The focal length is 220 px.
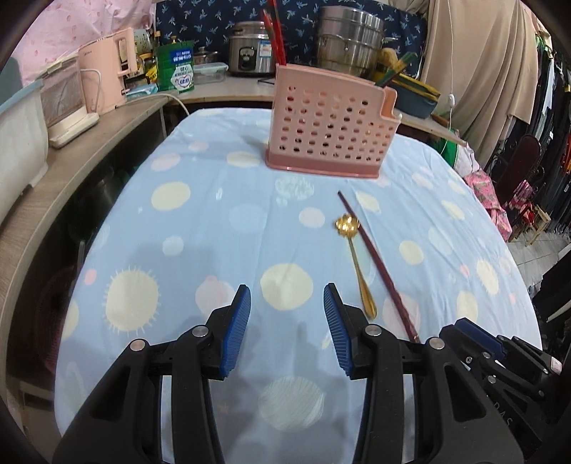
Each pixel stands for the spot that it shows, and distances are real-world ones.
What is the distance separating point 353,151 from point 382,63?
830 millimetres

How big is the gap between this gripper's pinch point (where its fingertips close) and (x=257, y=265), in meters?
0.074

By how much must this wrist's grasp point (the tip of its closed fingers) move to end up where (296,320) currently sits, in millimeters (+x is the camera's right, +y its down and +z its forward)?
(8, 38, 39)

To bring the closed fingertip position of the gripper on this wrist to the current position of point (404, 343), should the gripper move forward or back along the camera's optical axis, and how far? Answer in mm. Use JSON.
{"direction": "back", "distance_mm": 60}

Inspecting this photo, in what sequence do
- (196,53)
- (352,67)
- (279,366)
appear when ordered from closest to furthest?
(279,366) < (352,67) < (196,53)

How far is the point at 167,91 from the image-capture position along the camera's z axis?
474 mm

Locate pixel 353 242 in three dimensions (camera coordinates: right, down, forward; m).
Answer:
(0.074, 0.012, 0.232)

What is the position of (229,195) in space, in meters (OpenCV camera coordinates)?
(-0.068, -0.043, 0.254)

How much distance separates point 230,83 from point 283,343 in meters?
0.801

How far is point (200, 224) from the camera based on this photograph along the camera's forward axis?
22.1cm

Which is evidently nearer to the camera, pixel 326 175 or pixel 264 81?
pixel 326 175

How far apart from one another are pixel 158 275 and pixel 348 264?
184mm

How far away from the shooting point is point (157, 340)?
0.453 feet

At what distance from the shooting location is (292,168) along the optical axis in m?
0.302

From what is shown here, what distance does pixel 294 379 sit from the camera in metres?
0.137

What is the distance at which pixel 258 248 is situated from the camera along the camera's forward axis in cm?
21.1

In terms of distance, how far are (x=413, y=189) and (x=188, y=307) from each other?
0.365 metres

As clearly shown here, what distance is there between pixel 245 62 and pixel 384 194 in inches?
29.94

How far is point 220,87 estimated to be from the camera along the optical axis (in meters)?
0.596

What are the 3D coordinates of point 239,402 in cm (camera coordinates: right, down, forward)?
(-3.3, 12.2, 11.9)

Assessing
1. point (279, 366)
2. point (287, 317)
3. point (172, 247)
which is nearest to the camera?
point (279, 366)

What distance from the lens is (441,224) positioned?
274 mm

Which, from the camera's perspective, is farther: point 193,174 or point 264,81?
point 264,81

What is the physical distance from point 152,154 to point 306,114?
259mm

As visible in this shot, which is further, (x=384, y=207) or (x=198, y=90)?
(x=198, y=90)

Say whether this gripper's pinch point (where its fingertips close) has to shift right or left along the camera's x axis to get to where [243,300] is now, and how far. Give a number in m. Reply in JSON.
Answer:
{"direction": "left", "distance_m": 0.021}

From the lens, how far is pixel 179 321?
15.3 centimetres
